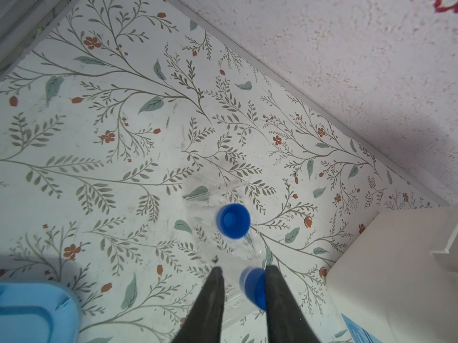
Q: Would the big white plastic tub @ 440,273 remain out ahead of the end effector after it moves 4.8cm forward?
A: Yes.
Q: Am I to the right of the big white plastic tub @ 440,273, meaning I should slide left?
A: No.
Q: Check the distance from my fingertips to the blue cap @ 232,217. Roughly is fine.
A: The separation between the fingertips and the blue cap @ 232,217 measures 1in.
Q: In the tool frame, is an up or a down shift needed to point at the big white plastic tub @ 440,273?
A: For pointing at the big white plastic tub @ 440,273, the required vertical shift in the end effector's frame is down.
